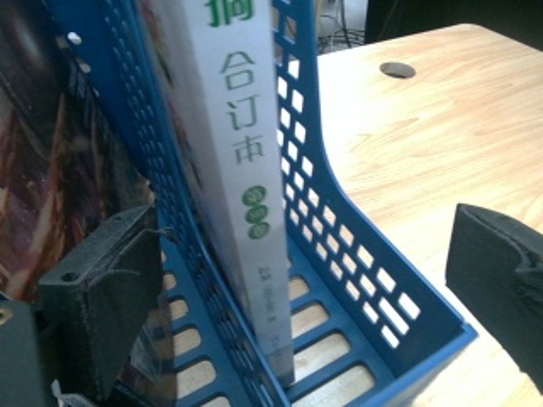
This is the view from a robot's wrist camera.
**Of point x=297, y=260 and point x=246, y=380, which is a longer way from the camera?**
Point x=297, y=260

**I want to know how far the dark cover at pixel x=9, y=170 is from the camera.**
11.1 centimeters

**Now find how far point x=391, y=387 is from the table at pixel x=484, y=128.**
38.2 centimeters

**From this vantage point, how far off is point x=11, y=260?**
9.1 centimeters

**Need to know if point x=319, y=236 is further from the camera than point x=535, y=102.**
No

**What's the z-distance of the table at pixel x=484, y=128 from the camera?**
42.2 centimeters

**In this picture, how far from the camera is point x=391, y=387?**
13.5 centimeters

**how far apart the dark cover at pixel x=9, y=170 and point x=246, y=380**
14.6 centimeters

